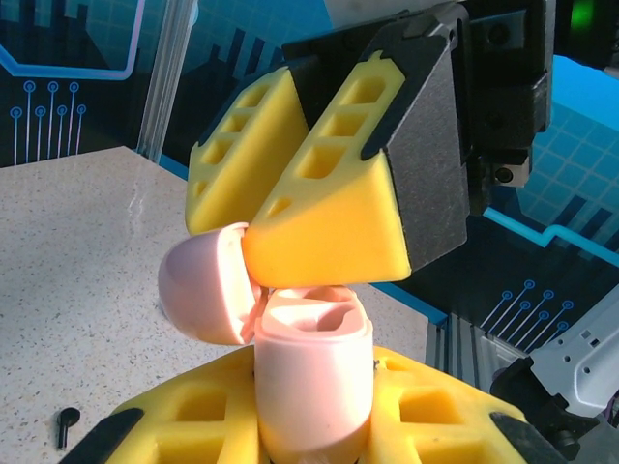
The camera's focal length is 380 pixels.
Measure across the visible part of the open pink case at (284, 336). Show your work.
Actual size ≈ 5.5 cm
Edge pixels: (208, 232), (363, 445)
Size in pixels = √((363 - 208)² + (445 - 232)²) = 263 px
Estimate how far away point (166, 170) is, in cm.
76.8
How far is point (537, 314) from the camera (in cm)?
68.5
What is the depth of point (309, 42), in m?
0.135
